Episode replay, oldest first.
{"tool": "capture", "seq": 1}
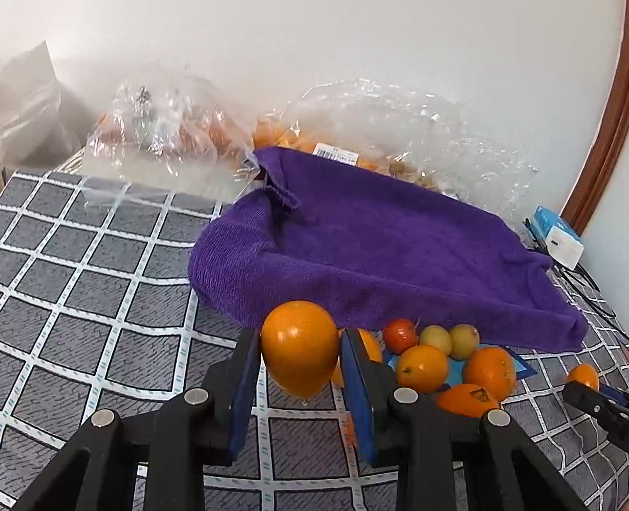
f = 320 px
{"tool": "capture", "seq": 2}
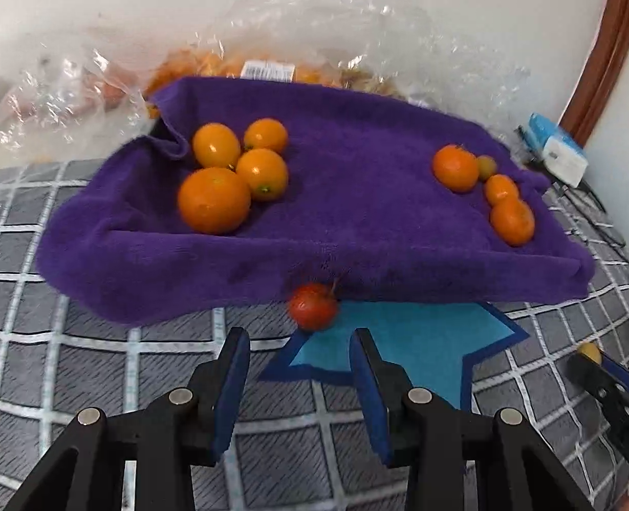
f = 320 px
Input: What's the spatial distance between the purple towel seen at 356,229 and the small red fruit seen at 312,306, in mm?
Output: Estimated: 74 millimetres.
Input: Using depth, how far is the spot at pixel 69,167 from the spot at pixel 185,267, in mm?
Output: About 157 millimetres apart.
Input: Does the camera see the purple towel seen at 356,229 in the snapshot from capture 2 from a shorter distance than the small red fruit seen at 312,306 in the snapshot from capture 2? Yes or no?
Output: no
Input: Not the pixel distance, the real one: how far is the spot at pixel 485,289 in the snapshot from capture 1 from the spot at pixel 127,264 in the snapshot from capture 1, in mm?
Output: approx 318 millimetres
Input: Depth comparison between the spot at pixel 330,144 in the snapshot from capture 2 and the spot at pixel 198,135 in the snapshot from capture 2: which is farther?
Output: The spot at pixel 330,144 in the snapshot from capture 2.
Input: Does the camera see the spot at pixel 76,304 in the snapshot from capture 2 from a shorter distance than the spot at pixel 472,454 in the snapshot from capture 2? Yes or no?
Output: no
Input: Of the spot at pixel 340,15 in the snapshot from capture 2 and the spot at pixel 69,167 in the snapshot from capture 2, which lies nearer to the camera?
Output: Closer: the spot at pixel 69,167 in the snapshot from capture 2
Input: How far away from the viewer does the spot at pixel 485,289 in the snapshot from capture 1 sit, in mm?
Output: About 287 millimetres from the camera.
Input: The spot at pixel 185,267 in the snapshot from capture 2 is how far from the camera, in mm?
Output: It's 125 millimetres away.
